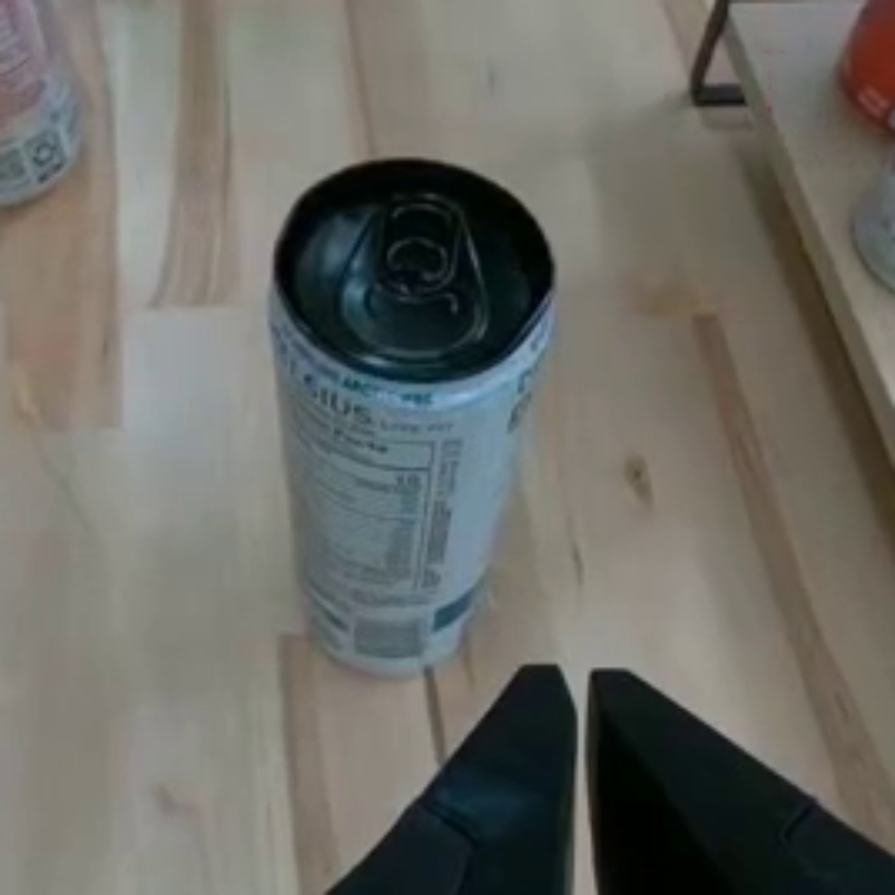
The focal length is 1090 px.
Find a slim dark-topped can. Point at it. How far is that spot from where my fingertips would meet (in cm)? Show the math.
Where the fingertips would meet: pixel (606, 724), depth ≈ 10.9 cm
Slim dark-topped can: pixel (412, 318), depth ≈ 20.5 cm
Forward = object depth - fingertip depth = 20.5 - 10.9 = 9.6 cm
Right of the fingertips ≈ -2.7 cm
Down from the fingertips ≈ -6.0 cm
Total distance = sqrt(forward^2 + right^2 + down^2) = sqrt(9.6^2 + (-2.7)^2 + (-6.0)^2) = 11.6 cm
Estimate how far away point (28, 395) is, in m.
0.36
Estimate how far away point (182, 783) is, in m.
0.31
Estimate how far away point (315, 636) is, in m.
0.33
